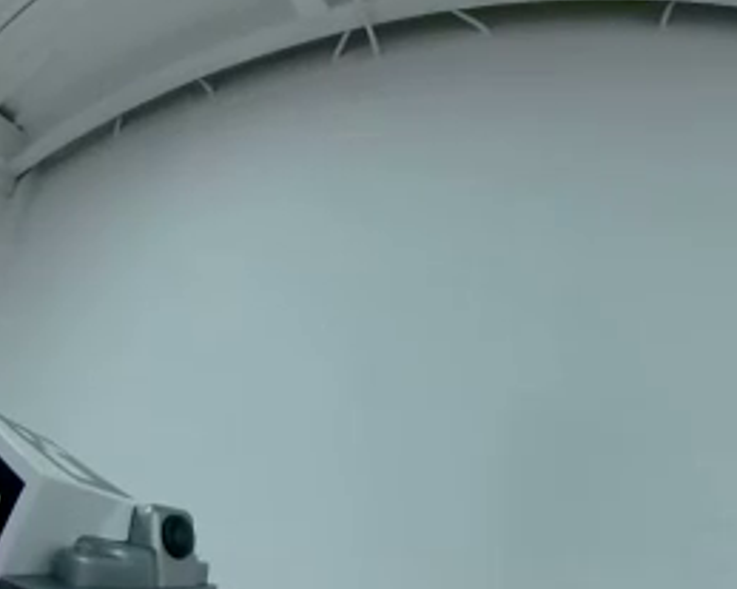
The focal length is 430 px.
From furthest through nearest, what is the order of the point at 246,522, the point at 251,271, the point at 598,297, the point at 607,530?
the point at 251,271
the point at 246,522
the point at 598,297
the point at 607,530

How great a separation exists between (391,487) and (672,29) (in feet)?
5.713

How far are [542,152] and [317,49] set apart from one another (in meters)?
1.086

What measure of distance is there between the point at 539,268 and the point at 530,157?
35.9 cm

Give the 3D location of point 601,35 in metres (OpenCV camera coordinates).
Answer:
(0.704, -0.945, 1.297)

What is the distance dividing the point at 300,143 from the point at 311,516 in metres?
1.160

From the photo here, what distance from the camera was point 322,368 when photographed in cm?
114.9

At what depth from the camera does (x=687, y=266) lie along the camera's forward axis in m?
0.868

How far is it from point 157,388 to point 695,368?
60.47 inches

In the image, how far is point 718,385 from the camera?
725mm

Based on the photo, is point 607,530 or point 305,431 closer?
point 607,530

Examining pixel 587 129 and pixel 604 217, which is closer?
pixel 604 217

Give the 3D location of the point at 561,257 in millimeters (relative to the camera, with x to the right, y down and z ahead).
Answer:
(462, -108, 1004)

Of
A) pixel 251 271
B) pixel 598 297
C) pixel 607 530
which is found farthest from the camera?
pixel 251 271

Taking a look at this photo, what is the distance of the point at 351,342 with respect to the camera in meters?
1.143

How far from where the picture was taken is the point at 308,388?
114.6 cm

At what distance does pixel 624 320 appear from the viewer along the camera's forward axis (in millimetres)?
878

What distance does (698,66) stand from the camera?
1110mm

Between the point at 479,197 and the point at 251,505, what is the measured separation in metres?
1.009

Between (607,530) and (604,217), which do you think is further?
(604,217)

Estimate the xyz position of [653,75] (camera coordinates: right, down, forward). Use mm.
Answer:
(817, -760, 1151)

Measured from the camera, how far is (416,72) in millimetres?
1491

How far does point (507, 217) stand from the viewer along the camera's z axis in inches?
43.70
